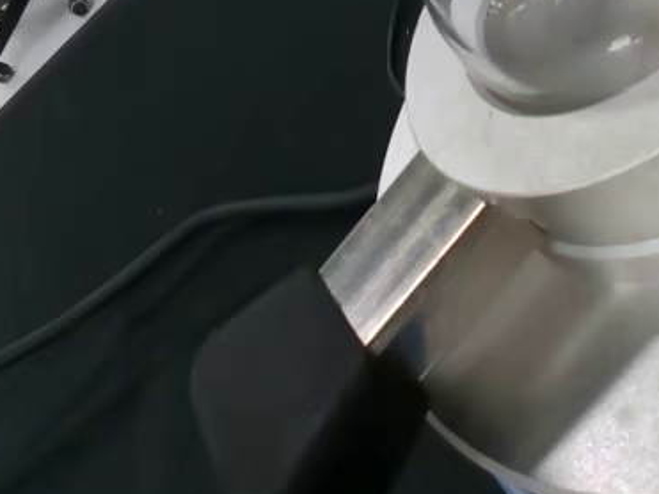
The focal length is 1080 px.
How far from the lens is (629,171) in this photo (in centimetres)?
13.9

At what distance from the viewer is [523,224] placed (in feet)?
0.54

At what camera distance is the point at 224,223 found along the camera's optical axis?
1.448 ft

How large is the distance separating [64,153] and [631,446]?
0.49 meters

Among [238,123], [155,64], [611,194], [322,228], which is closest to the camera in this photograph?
[611,194]

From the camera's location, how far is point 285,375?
0.556 feet

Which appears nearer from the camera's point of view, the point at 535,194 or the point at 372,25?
the point at 535,194

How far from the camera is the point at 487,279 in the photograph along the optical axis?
167 millimetres

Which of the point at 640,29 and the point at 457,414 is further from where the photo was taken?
the point at 457,414

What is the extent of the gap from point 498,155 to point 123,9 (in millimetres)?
528

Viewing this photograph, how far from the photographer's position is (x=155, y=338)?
43.5 centimetres

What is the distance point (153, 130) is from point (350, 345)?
1.279 ft

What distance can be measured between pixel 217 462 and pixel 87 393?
291 millimetres

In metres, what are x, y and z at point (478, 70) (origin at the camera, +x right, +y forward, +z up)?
(0.023, 0.163, 0.027)

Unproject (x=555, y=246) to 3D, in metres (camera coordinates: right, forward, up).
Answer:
(0.034, 0.164, 0.000)

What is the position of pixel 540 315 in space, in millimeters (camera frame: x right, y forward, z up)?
(33, 167, -11)

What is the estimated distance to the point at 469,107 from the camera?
6.61 inches

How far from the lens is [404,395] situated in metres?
0.16

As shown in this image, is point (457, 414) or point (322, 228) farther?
point (322, 228)

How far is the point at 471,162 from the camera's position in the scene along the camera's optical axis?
0.16 metres

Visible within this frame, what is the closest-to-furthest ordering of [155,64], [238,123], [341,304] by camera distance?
[341,304] < [238,123] < [155,64]

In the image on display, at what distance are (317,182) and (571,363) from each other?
258 mm

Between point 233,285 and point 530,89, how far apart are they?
269 mm
